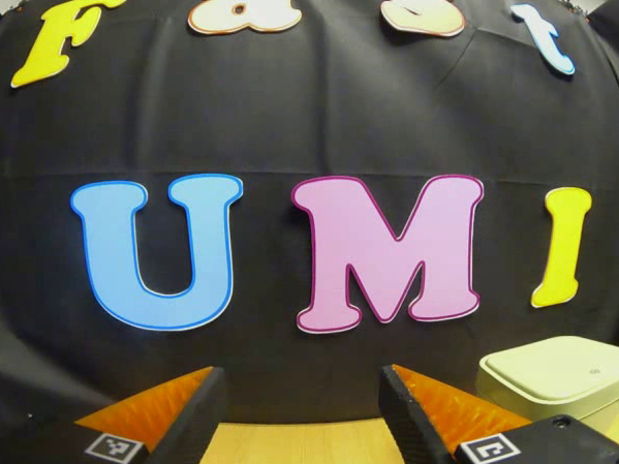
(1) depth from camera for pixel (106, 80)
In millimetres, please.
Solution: 514 millimetres
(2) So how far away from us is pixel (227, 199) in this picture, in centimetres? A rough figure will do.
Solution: 54 centimetres
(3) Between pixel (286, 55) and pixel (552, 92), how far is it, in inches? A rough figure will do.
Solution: 26 inches
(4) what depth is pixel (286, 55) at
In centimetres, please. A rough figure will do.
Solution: 54 centimetres
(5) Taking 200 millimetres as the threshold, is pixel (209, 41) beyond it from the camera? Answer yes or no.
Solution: yes
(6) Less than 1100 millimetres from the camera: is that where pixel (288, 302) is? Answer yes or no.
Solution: yes
